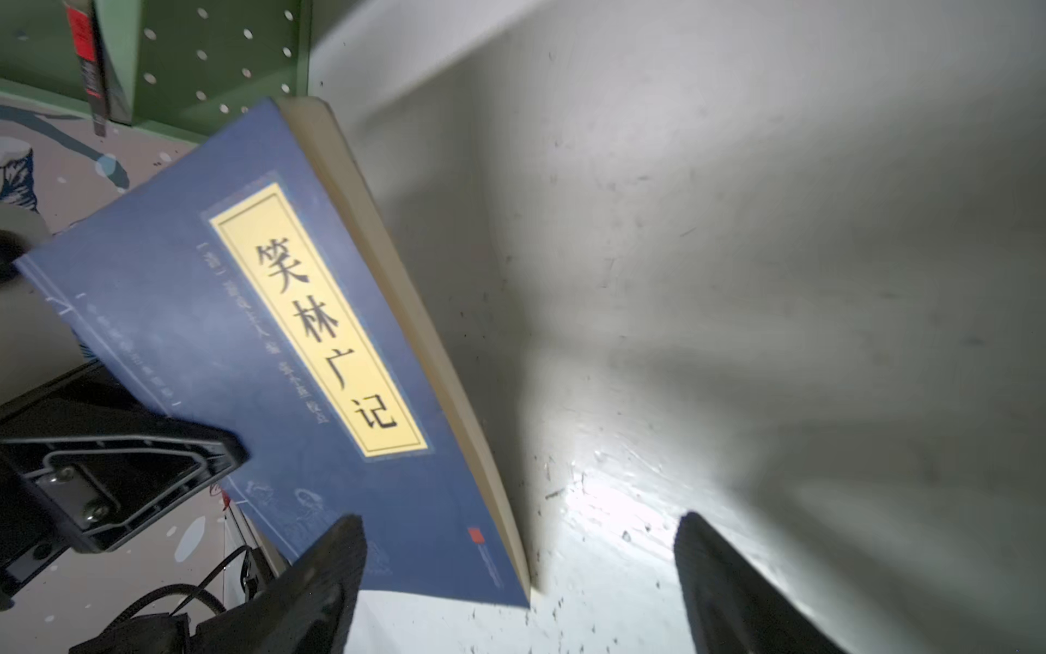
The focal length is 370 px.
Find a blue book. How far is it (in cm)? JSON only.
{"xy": [230, 284], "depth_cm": 11.9}
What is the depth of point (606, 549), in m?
0.135
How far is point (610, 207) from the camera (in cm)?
13.1
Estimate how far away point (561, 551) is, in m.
0.148
